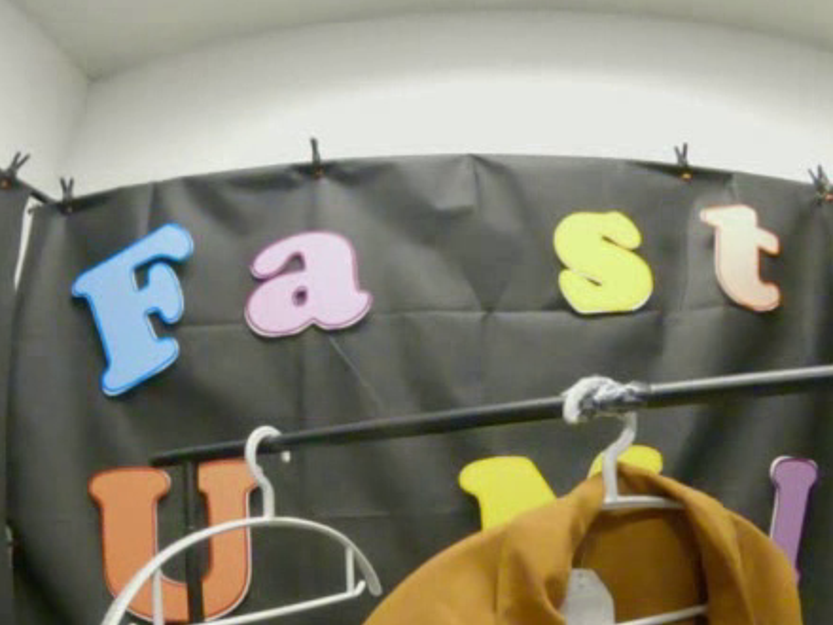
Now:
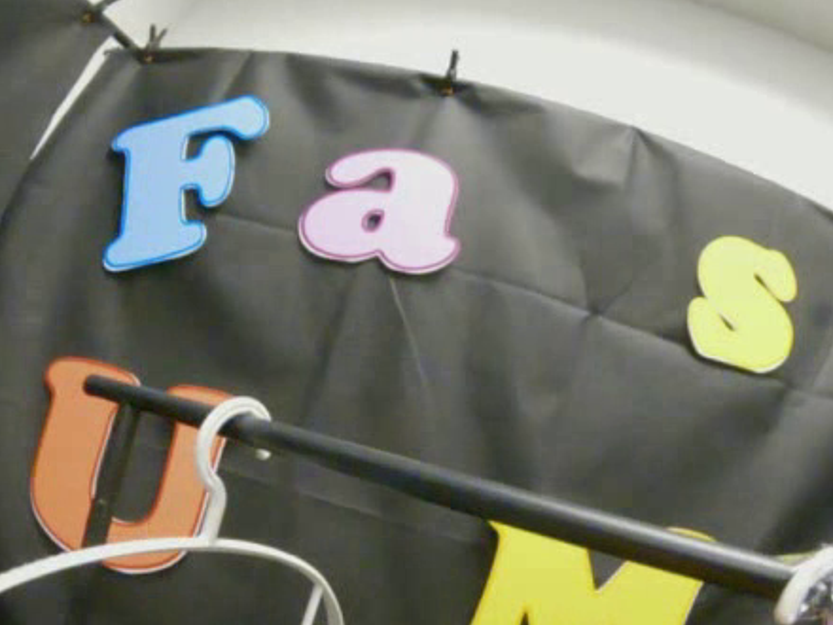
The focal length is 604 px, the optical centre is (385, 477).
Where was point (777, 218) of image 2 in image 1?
[606, 186]
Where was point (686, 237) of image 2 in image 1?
[538, 228]
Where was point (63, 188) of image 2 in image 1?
[47, 338]
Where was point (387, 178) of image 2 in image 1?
[298, 260]
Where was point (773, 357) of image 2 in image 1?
[640, 293]
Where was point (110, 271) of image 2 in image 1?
[112, 396]
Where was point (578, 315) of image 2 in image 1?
[477, 316]
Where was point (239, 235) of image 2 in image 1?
[203, 339]
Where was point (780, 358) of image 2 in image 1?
[647, 293]
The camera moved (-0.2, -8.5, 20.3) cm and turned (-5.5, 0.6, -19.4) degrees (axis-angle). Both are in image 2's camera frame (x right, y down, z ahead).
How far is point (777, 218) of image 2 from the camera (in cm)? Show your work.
Same point in image 1: (606, 186)
Lens distortion: too large to triangulate
Depth ≈ 71.6 cm
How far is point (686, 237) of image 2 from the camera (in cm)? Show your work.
Same point in image 1: (538, 228)
Lens distortion: too large to triangulate
Depth ≈ 72.2 cm
